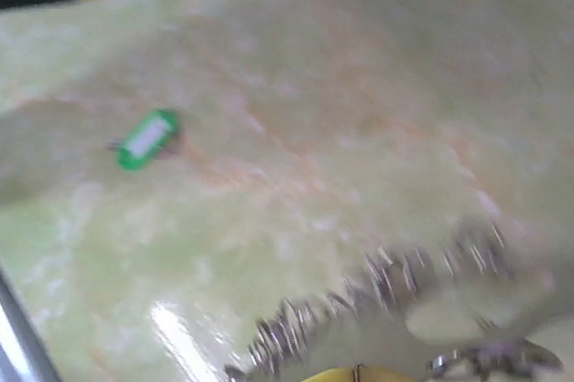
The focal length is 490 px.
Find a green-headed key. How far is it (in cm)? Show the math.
Position in the image: (146, 137)
Edge pixels: (120, 164), (176, 113)
Span in pixels = √((176 − 120)² + (164 − 113)²) = 76 px
Physical span ≈ 5.0 cm
Distance = focal length × physical span ÷ span in pixels = 490 × 5.0 ÷ 76 = 32.2 cm
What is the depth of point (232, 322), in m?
0.283
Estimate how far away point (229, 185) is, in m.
0.308
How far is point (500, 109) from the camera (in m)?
0.287
